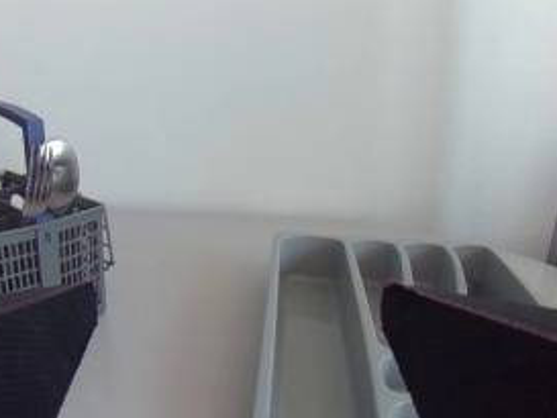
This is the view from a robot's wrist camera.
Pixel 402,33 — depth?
75.8 centimeters
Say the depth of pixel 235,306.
50.2 centimeters
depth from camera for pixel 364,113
79.5 centimeters
